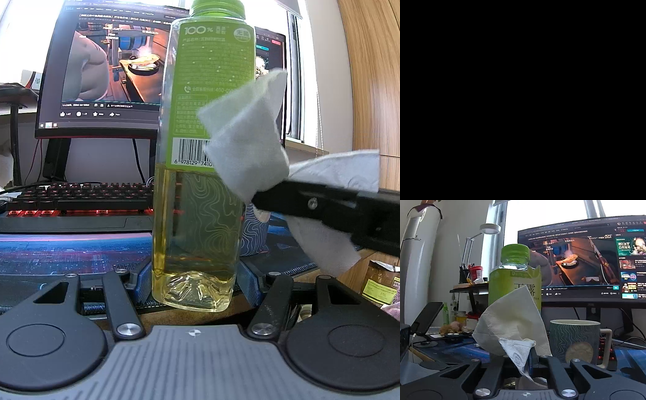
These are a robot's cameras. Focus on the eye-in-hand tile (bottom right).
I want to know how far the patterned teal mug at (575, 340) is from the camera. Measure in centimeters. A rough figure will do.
17 cm.
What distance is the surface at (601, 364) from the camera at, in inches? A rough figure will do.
8 in from the camera.
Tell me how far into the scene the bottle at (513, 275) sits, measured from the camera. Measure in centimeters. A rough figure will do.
That's 16 cm.
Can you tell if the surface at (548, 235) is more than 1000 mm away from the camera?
no
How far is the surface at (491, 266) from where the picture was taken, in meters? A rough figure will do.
Depth: 0.99 m.
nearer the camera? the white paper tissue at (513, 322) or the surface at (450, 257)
The white paper tissue at (513, 322).
